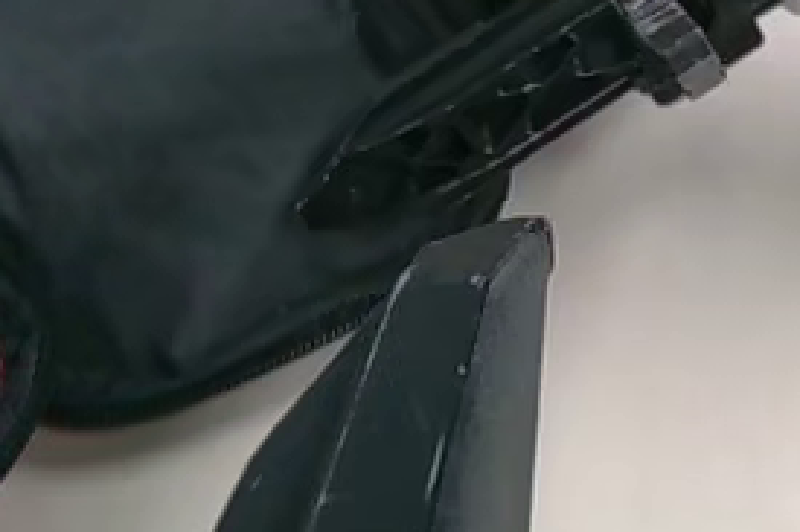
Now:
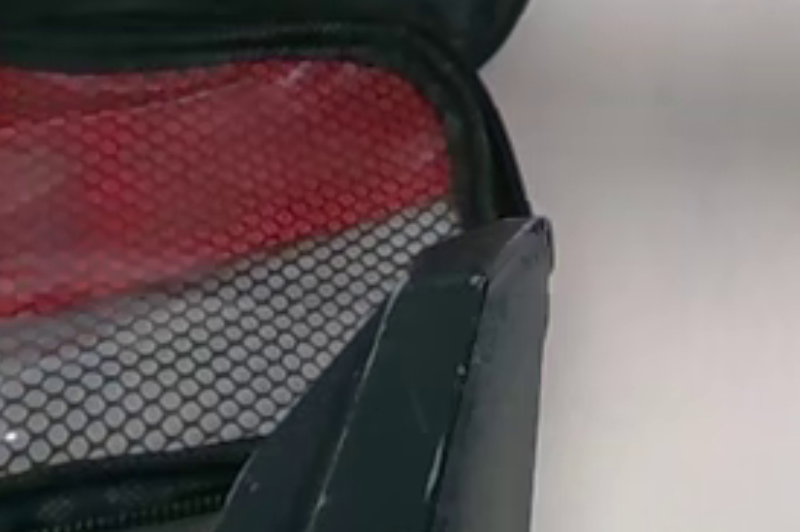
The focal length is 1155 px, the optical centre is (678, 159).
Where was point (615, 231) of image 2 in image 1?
[610, 175]
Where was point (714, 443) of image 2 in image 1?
[685, 365]
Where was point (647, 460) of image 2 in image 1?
[625, 374]
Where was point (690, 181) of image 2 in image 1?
[681, 138]
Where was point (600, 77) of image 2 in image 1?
hidden
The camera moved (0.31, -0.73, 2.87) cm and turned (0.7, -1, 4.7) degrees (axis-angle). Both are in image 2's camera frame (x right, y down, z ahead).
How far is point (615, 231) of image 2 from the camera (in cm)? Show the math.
Match in image 1: (610, 175)
Lens distortion: small
Without the rotation = (610, 175) rotated by (-0.7, 1, -4.7) degrees = (632, 194)
Disparity in y = 194 - 231 = -37 px
Pixels from centre = 194 - 159 = 35 px
Depth = (focal length × move down - pixels from centre × move ahead) / disparity = (1155 × (-0.73) - 35 × 2.87) / (-37) = (-843.15 - 100.45) / (-37) = -943.6 / (-37) = 25.5 cm
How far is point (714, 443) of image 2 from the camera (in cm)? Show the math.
Match in image 1: (685, 365)
Lens distortion: small
Without the rotation = (685, 365) rotated by (-0.7, 1, -4.7) degrees = (723, 378)
Disparity in y = 378 - 443 = -65 px
Pixels from centre = 378 - 159 = 219 px
Depth = (focal length × move down - pixels from centre × move ahead) / disparity = (1155 × (-0.73) - 219 × 2.87) / (-65) = (-843.15 - 628.53) / (-65) = -1471.68 / (-65) = 22.6 cm
